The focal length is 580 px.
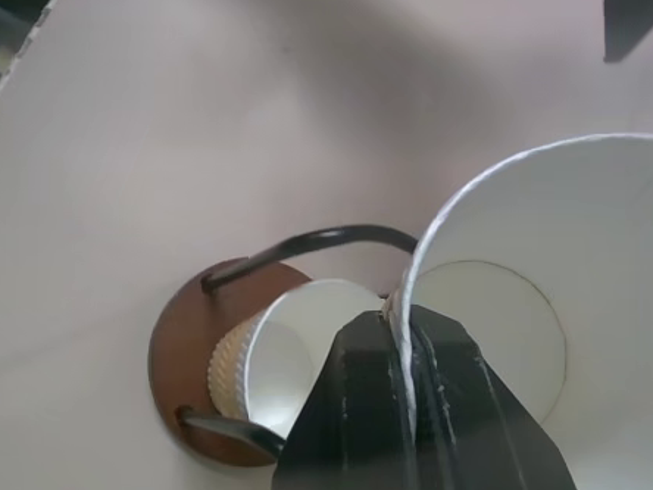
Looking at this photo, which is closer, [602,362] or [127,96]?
[602,362]

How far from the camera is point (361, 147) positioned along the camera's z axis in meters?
0.36

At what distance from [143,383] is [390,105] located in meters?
0.23

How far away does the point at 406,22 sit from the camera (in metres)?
0.40

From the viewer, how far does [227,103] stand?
0.33 metres

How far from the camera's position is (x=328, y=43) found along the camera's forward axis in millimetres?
367

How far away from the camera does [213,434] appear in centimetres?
28.0

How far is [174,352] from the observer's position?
28.0 cm

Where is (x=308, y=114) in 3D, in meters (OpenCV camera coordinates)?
(-0.011, -0.078, 0.350)

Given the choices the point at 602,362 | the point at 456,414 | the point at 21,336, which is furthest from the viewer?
the point at 21,336

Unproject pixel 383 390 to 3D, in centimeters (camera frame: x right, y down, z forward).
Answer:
(0.7, 1.7, 6.8)

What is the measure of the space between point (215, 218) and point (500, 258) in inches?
7.96

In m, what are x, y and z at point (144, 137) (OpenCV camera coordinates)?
(-0.093, -0.055, 0.301)

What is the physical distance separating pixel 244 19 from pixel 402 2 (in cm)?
12.1

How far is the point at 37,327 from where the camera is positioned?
0.855 feet

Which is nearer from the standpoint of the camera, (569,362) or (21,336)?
(569,362)

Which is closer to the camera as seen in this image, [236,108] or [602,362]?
[602,362]

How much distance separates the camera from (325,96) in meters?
0.36

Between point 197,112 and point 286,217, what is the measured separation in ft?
0.24

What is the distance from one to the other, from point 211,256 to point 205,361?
5.4 cm

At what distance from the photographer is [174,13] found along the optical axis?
323mm

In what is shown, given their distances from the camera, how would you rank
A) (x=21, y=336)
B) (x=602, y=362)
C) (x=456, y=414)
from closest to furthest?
(x=456, y=414)
(x=602, y=362)
(x=21, y=336)
